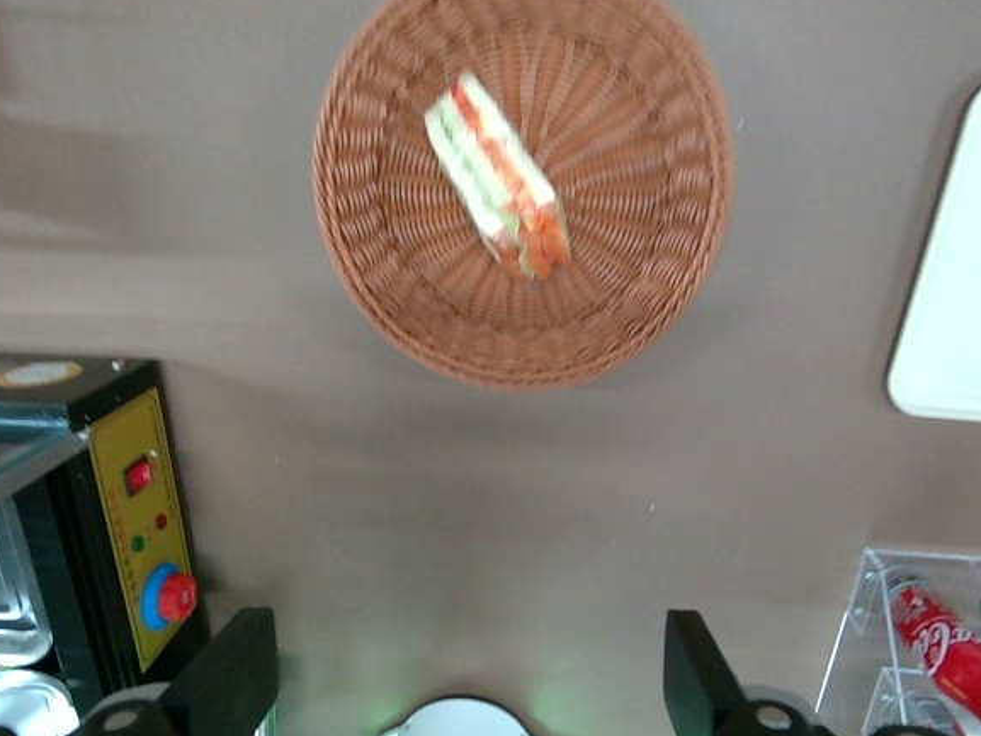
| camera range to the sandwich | 0.413 meters |
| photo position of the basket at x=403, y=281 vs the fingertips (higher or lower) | higher |
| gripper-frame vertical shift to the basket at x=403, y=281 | 0.092 meters up |
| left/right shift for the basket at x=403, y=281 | 0.082 meters to the left |
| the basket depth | 0.523 meters |
